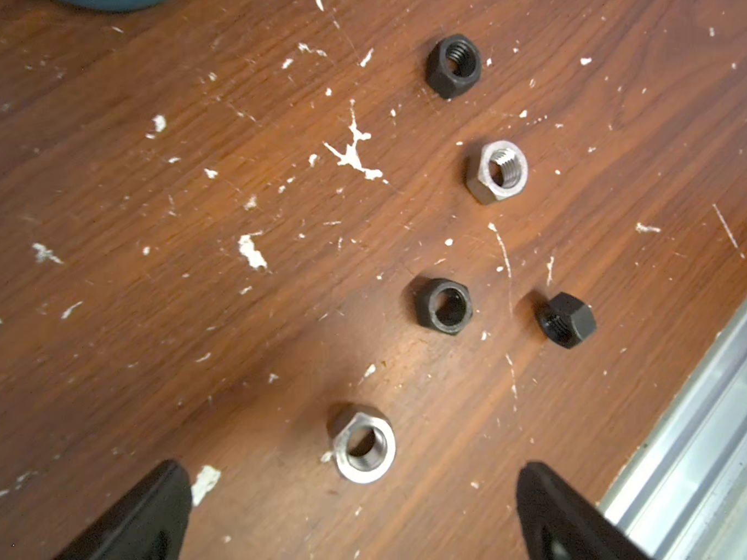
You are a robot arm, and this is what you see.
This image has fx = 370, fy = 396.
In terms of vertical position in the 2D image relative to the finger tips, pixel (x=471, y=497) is further down.
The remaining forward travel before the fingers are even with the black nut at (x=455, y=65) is 5.0 in.
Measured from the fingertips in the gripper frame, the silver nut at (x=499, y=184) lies 2.8 in to the right, 1.6 in up and 4.2 in forward.
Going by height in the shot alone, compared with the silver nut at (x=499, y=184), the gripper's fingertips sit lower.
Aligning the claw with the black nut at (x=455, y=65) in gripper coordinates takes 1.9 in to the right and 3.4 in up.
